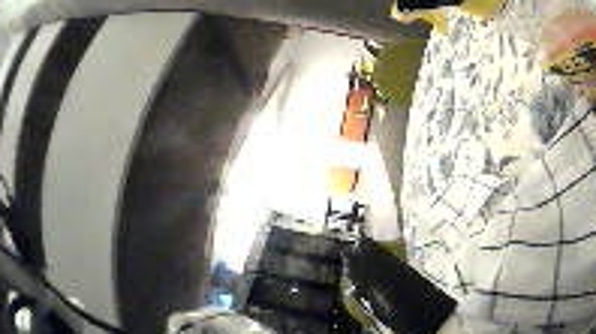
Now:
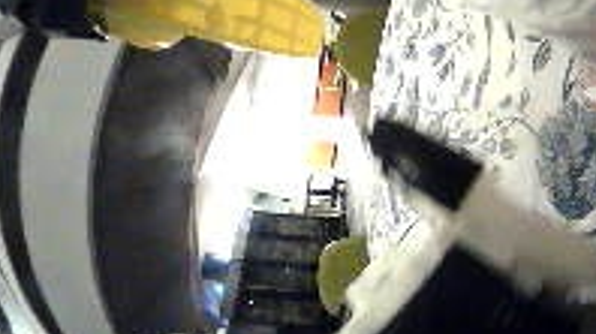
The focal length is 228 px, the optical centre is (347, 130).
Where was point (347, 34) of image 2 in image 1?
[383, 62]
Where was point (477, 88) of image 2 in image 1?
[494, 88]
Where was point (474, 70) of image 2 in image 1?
[492, 78]
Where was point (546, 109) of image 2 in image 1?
[532, 91]
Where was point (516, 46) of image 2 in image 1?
[516, 60]
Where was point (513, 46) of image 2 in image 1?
[514, 60]
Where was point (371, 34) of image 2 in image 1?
[404, 63]
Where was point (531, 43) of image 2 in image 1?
[524, 57]
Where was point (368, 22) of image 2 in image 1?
[402, 52]
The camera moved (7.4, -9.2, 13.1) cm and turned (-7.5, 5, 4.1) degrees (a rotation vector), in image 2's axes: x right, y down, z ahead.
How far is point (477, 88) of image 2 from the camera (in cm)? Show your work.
Match in image 1: (494, 88)
Lens distortion: too large to triangulate
Depth by eye ≈ 23.9 cm
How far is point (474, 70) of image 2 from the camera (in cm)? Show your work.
Match in image 1: (492, 78)
Lens distortion: too large to triangulate
Depth by eye ≈ 24.6 cm
